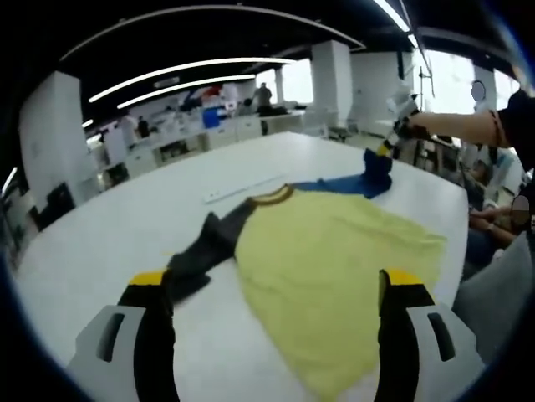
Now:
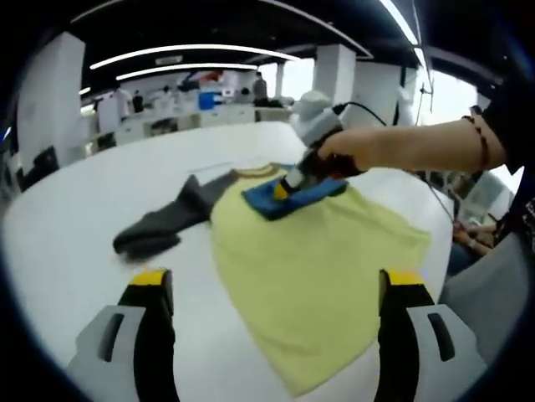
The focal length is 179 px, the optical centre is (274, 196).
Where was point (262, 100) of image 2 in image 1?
[266, 108]
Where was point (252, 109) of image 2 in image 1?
[258, 119]
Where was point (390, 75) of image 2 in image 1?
[387, 63]
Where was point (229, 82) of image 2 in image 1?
[230, 95]
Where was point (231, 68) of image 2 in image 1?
[230, 80]
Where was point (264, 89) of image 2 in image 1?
[266, 96]
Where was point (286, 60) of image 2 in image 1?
[282, 64]
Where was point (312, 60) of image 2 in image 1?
[307, 60]
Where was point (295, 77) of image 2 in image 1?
[294, 79]
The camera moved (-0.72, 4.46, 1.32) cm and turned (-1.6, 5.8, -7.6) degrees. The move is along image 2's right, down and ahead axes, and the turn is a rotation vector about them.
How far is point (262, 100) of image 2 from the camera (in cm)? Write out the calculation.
Same point in image 1: (266, 108)
Lens distortion: too large to triangulate
Estimated depth ≈ 269.6 cm
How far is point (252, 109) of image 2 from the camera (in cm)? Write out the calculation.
Same point in image 1: (258, 119)
Lens distortion: too large to triangulate
Estimated depth ≈ 233.8 cm
